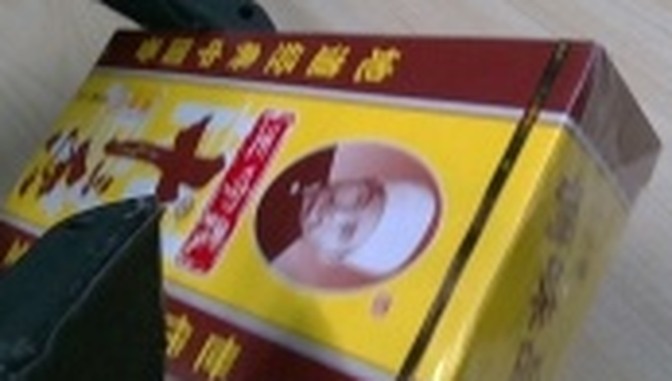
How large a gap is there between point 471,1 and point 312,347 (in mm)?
162

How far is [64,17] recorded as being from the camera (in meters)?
0.31

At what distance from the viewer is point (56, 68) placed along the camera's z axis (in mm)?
293

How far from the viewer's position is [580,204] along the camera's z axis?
0.11m

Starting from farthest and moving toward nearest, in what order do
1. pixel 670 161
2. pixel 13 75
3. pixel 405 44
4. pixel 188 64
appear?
pixel 13 75
pixel 670 161
pixel 188 64
pixel 405 44

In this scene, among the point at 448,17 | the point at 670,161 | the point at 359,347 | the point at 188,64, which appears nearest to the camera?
the point at 359,347

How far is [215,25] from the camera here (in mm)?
161

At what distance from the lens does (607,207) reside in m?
0.11

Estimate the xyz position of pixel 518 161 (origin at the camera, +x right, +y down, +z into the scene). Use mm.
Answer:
(23, -4, 103)

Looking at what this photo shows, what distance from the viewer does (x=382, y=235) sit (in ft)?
0.36

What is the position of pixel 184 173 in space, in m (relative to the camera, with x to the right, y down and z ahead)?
(-0.025, -0.003, 0.142)

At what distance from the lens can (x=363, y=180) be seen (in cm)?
11.5

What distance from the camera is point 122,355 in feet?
0.28

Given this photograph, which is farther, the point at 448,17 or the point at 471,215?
the point at 448,17

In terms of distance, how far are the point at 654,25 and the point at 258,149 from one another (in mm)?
131

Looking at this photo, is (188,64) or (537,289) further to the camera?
(188,64)

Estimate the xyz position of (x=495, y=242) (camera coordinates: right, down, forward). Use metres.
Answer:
(0.019, 0.006, 0.099)

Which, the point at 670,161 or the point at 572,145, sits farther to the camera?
the point at 670,161

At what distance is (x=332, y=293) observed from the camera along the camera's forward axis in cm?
10.9

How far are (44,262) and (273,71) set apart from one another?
0.07 meters

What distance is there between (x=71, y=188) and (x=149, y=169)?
0.074ft
